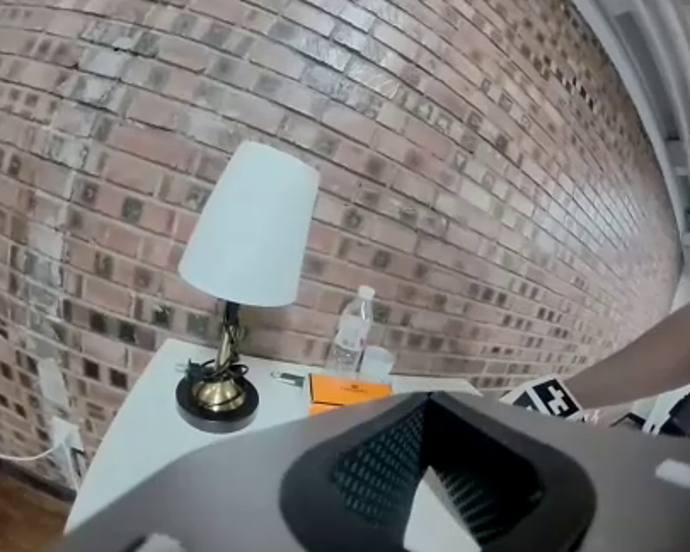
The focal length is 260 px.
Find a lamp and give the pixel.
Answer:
[246, 276]

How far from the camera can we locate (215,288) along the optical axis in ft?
0.929

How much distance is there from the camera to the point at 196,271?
0.285 metres

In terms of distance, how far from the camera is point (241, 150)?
11.30 inches

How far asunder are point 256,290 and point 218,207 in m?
0.102

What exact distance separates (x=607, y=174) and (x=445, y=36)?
924 mm

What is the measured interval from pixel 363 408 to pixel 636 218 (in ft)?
5.752

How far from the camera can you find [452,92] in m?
0.507

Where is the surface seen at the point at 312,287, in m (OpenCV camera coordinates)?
(-0.069, 0.024, 0.563)

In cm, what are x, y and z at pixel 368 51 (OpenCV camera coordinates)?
(2.2, -48.4, 45.4)

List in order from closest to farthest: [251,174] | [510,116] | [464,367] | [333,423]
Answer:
[333,423], [251,174], [510,116], [464,367]

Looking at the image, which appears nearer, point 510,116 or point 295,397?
point 295,397

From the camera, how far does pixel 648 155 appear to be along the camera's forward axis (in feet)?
2.433

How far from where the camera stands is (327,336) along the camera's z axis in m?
0.596

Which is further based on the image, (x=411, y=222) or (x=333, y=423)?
(x=411, y=222)

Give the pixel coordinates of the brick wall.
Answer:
(382, 92)

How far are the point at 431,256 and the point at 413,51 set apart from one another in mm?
501

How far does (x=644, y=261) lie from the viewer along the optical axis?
0.944 meters

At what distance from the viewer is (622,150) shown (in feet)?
2.217
